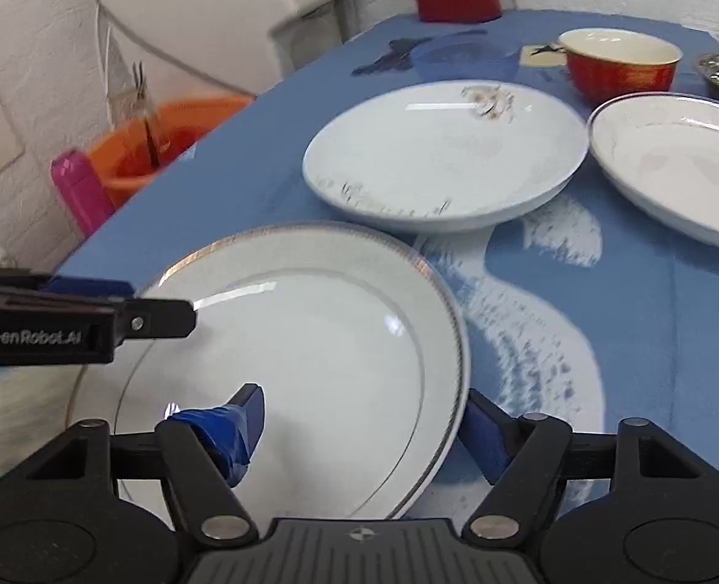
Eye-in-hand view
Q1. depth from camera for the surface at x=7, y=520
Report lengths in inches. Answer in a sentence.
A1. It's 1.8 inches away.

Q2. In this image, which is closer: the surface at x=653, y=15 or the surface at x=506, y=79? Answer in a sentence.
A2. That would be the surface at x=506, y=79.

Q3. What's the distance from my viewpoint to the surface at x=6, y=387, in inches? Answer in a sentence.
A3. I'd estimate 9.6 inches.

Q4. Please give distance of the surface at x=506, y=79 from the surface at x=6, y=387. Report lengths in inches. Answer in a sentence.
A4. I get 18.1 inches.

Q5. Say the depth of the surface at x=473, y=139. Report lengths in inches. Tell me briefly.
A5. 12.3 inches or so.

Q6. depth from camera for the surface at x=206, y=366
Report lengths in inches. Answer in a sentence.
A6. The depth is 7.0 inches.

